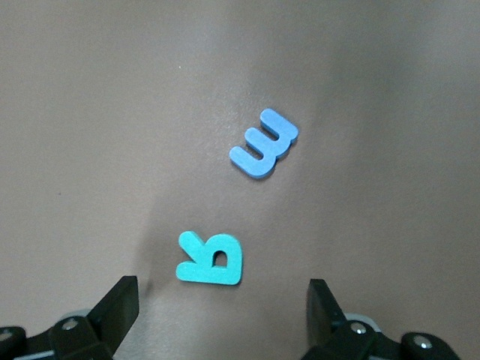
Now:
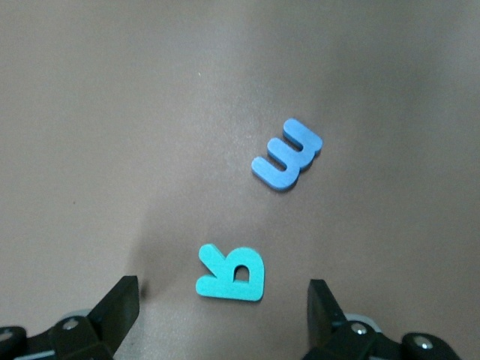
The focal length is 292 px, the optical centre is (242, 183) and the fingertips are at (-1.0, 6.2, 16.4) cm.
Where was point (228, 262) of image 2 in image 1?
[207, 248]
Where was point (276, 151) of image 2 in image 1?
[253, 141]
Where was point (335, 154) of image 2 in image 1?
[311, 143]
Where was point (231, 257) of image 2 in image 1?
[210, 243]
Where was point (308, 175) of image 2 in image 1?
[285, 164]
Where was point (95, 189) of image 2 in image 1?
[80, 180]
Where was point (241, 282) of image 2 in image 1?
[220, 267]
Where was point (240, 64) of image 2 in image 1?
[219, 57]
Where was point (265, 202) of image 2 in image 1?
[244, 190]
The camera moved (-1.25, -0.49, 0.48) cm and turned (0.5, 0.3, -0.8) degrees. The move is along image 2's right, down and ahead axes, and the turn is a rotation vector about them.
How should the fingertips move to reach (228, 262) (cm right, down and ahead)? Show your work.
In image 1: (207, 248)
Lens distortion: small
With the camera's turn undone = (207, 248) rotated by (-0.5, -0.3, 0.8) degrees = (204, 250)
Disparity in x = 204 - 228 = -24 px
Pixels from centre = 204 - 242 = -38 px
Depth = (focal length * move right - pixels from centre * move ahead) / disparity = (292 * (-1.25) - (-38) * 0.48) / (-24) = (-365 - (-18.24)) / (-24) = -346.76 / (-24) = 14.4 cm
Right of the camera = (x - centre x) * depth / focal length = (228 - 242) * 14.4 / 292 = -0.7 cm
Down from the camera = (y - centre y) * depth / focal length = (262 - 183) * 14.4 / 292 = 3.9 cm
Offset = (right, down, depth) - fingertips = (-0.7, 3.9, 14.4) - (-1.0, 6.2, 16.4) = (0.3, -2.3, -2.0) cm
Between the fingers? no
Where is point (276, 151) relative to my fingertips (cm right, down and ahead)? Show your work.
In image 1: (253, 141)
Lens distortion: small
With the camera's turn undone = (253, 141) rotated by (-0.5, -0.3, 0.8) degrees = (252, 144)
Disparity in x = 252 - 276 = -24 px
Pixels from centre = 252 - 242 = 10 px
Depth = (focal length * move right - pixels from centre * move ahead) / disparity = (292 * (-1.25) - 10 * 0.48) / (-24) = (-365 - 4.8) / (-24) = -369.8 / (-24) = 15.4 cm
Right of the camera = (x - centre x) * depth / focal length = (276 - 242) * 15.4 / 292 = 1.8 cm
Down from the camera = (y - centre y) * depth / focal length = (151 - 183) * 15.4 / 292 = -1.7 cm
Offset = (right, down, depth) - fingertips = (1.8, -1.7, 15.4) - (-1.0, 6.2, 16.4) = (2.8, -7.9, -1.0) cm
Between the fingers? no
